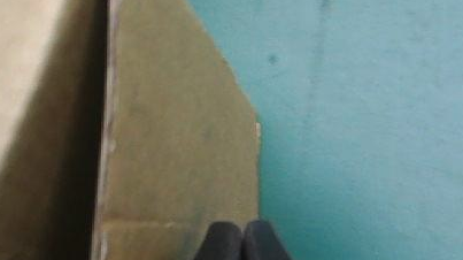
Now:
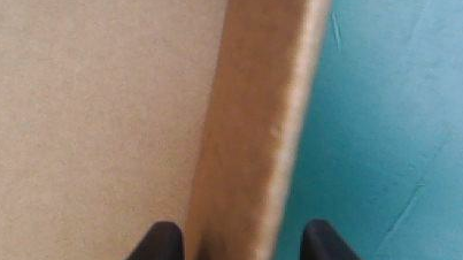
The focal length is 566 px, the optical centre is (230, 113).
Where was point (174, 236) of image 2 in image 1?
on the gripper
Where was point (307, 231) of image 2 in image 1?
on the gripper
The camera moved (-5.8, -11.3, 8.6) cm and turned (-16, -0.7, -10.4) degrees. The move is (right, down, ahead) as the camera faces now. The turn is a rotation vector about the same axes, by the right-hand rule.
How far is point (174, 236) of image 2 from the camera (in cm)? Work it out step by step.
Match in image 1: it moves with the camera, so can't triangulate
Estimated depth ≈ 11.0 cm
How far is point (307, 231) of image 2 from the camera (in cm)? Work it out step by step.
Match in image 1: it moves with the camera, so can't triangulate
Estimated depth ≈ 11.2 cm
